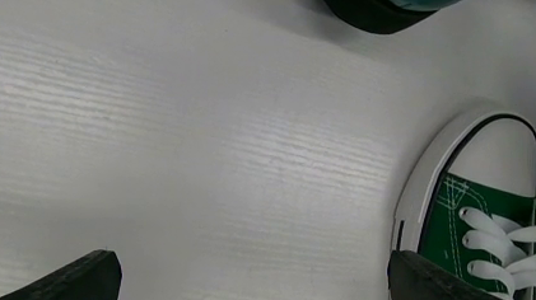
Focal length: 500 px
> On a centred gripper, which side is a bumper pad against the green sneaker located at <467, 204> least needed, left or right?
left
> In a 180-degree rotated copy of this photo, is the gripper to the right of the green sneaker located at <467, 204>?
yes
